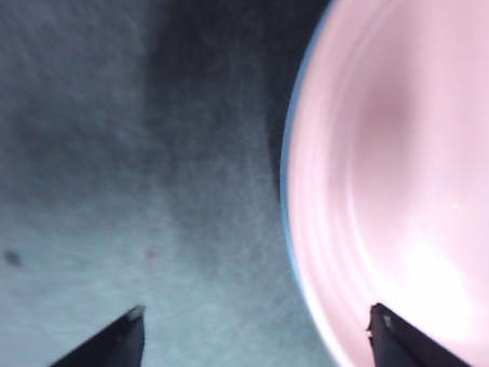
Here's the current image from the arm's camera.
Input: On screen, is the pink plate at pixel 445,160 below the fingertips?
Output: No
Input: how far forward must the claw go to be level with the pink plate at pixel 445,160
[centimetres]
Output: 7.3 cm
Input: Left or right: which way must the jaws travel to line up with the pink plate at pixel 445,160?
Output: Right
